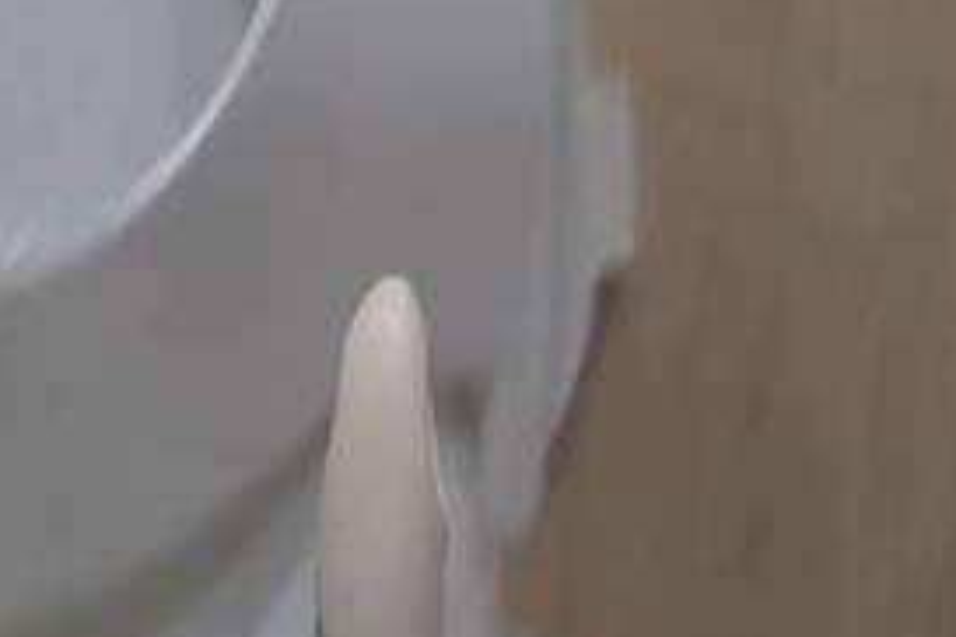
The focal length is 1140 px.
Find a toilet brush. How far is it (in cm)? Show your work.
Position in the image: (383, 596)
Edge pixels: (320, 609), (442, 609)
Span in pixels = 442 - 320 = 122 px
True span ≈ 2.0 cm
Depth = focal length * true span / span in pixels = 1140 * 2.0 / 122 = 18.7 cm
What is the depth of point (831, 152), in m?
0.591
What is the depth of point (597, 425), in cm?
75.1
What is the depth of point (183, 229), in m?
0.287
